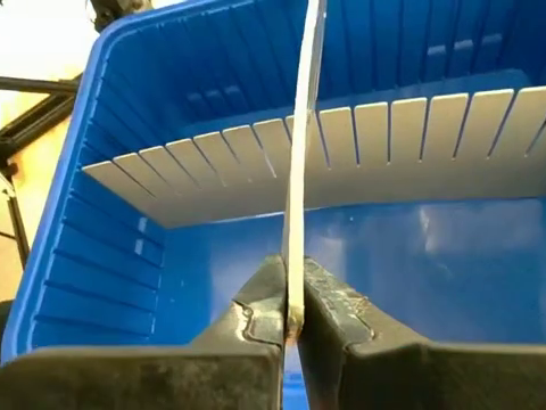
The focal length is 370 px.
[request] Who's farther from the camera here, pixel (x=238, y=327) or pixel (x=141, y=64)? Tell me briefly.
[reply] Pixel (x=141, y=64).
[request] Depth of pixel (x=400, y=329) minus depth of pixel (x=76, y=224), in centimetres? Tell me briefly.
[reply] Roughly -29.0 centimeters.
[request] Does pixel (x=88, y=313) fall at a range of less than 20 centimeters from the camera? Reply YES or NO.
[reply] NO
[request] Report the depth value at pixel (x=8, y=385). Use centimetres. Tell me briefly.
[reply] Approximately 3.4 centimeters.
